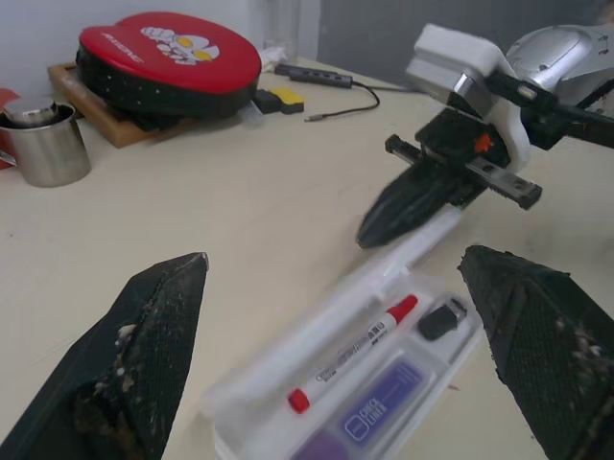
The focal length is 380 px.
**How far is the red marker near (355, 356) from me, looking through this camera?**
0.258 m

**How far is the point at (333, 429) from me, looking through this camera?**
0.217 m

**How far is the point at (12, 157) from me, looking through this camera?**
0.417 m

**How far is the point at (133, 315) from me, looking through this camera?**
0.067 m

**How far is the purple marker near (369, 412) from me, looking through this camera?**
0.224 m

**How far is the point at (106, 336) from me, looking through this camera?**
0.063 m

